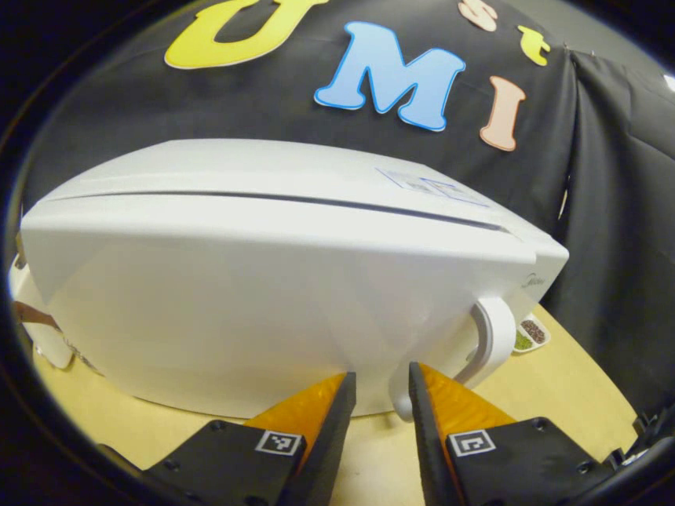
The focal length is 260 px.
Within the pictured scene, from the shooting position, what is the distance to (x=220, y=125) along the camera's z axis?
1.459ft

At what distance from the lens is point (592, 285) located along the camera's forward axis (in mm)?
528

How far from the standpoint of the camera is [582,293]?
55.2 centimetres

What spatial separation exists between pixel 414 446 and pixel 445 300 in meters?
0.237

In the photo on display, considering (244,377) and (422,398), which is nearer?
(422,398)

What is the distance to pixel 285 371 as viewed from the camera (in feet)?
0.440

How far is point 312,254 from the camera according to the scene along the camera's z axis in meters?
0.090

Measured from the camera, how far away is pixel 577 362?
0.292 metres

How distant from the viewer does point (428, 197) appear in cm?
15.5

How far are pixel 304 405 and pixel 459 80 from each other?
0.837m

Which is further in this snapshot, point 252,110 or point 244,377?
point 252,110

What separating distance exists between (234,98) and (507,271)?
0.601m

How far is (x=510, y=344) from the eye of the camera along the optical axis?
4.11 inches

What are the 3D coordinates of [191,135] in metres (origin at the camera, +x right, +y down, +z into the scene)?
(-0.341, -0.294, 0.428)

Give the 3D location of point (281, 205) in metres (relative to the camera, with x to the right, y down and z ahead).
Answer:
(-0.022, -0.021, 0.093)

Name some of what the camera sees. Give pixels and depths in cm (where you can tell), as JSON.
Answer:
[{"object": "white microwave", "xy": [271, 289], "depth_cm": 9.6}, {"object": "white toaster", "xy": [44, 343]}, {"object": "white handle", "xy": [490, 343], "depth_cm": 10.4}]

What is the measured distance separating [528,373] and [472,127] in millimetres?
747

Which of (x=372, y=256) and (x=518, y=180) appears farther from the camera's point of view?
(x=518, y=180)
